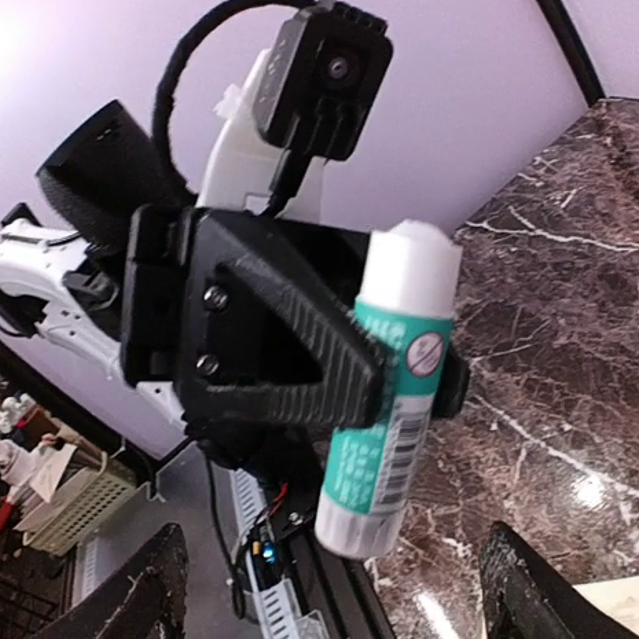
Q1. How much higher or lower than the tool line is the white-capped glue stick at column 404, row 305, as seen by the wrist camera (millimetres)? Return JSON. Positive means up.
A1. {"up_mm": 46}

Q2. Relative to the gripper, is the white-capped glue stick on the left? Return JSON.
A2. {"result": false}

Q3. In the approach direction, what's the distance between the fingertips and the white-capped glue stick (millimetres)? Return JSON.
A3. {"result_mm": 27}

